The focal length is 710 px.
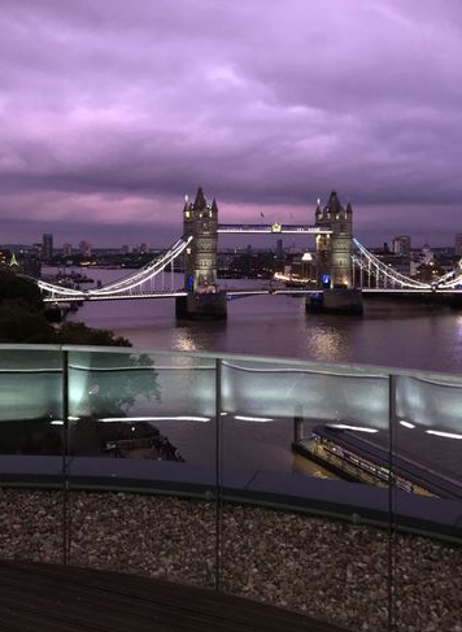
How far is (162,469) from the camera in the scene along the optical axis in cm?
328

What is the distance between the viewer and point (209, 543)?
9.41 feet

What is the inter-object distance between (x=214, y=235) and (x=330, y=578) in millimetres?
62734

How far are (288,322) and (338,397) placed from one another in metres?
42.2

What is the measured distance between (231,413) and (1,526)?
1082mm

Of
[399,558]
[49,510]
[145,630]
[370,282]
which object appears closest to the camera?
[145,630]

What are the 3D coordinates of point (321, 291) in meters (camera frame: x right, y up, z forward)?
(7.35, 2.01, 57.89)

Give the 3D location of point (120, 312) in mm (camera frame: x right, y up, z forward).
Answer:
(-8065, 294, 51907)

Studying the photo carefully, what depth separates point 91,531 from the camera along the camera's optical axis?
117 inches

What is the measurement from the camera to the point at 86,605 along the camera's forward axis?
2.37 meters

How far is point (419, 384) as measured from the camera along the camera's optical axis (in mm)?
2452

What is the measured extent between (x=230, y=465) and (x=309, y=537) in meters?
0.44

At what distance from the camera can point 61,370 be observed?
3.07m

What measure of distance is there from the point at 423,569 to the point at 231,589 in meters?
0.70

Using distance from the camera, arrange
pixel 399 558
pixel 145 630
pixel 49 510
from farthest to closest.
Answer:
pixel 49 510 → pixel 399 558 → pixel 145 630

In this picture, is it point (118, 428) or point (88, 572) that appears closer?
point (88, 572)

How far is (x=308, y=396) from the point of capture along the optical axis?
2.71 m

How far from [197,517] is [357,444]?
31.1 inches

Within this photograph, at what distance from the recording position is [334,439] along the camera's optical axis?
277cm

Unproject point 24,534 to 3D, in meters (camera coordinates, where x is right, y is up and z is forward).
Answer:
(-0.84, -0.88, 2.95)

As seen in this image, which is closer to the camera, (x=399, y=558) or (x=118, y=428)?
(x=399, y=558)

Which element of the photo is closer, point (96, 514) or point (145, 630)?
point (145, 630)

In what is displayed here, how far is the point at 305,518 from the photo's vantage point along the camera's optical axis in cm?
298
